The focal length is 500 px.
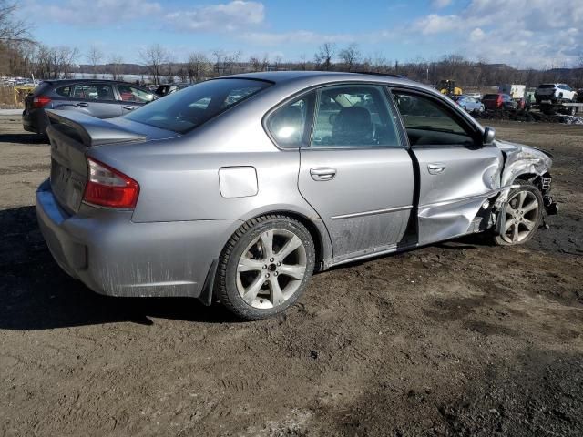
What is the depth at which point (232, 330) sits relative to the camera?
10.8 feet

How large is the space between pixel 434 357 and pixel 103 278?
6.55 feet

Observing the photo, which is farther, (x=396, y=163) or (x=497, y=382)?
(x=396, y=163)

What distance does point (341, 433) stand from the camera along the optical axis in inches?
92.3

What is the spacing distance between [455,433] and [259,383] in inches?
39.9

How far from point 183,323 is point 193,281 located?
0.45 meters

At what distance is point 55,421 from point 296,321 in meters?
1.58

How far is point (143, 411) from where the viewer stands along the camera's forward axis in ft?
8.06

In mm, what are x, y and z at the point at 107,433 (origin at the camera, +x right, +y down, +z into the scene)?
(-843, 984, 2297)

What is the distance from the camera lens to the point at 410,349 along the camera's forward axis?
311 cm

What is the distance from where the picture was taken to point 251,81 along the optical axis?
3.79 metres

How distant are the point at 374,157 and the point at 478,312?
1.36 m

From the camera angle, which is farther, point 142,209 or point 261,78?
point 261,78

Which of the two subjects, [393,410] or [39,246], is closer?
[393,410]

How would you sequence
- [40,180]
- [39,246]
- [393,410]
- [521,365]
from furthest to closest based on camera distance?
[40,180] > [39,246] > [521,365] > [393,410]

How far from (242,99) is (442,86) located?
56.9m

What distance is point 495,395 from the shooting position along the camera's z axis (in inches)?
105

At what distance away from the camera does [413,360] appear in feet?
9.77

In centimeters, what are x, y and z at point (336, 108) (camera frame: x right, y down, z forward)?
(34, -82, 374)

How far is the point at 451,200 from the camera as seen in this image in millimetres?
4301

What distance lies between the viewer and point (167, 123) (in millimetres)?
3479

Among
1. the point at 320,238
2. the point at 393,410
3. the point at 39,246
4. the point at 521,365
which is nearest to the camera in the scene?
the point at 393,410

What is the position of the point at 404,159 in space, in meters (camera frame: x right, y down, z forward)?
(0.87, -0.46, 3.90)
